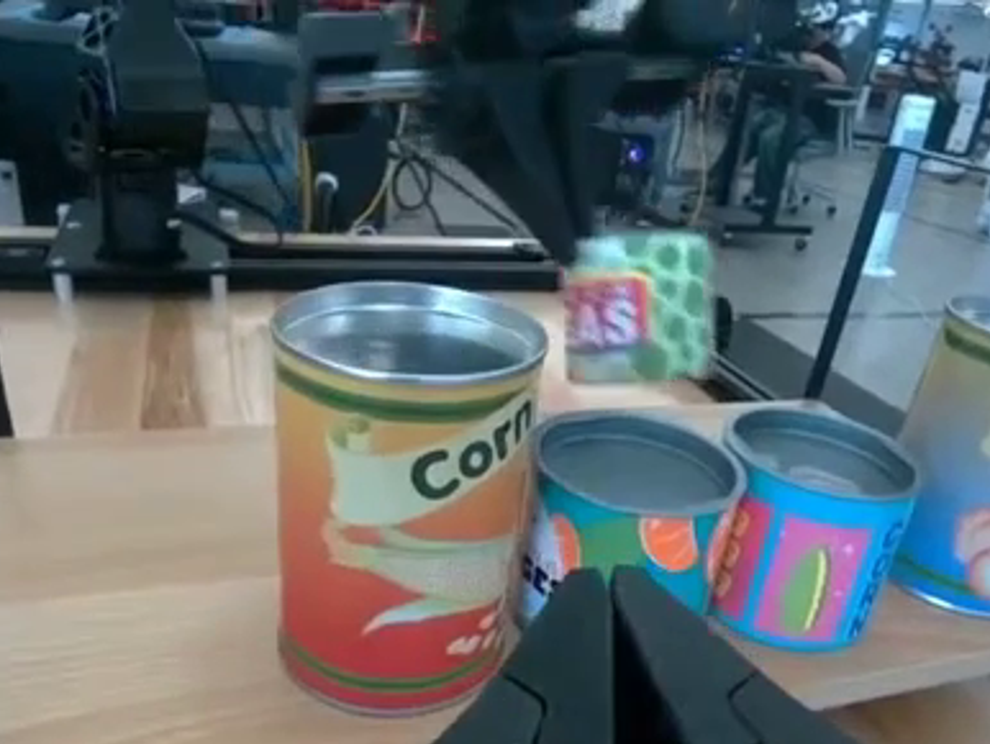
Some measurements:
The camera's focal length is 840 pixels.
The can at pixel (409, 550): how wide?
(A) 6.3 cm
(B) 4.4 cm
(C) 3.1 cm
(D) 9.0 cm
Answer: A
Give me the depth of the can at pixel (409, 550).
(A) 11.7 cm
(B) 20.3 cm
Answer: B
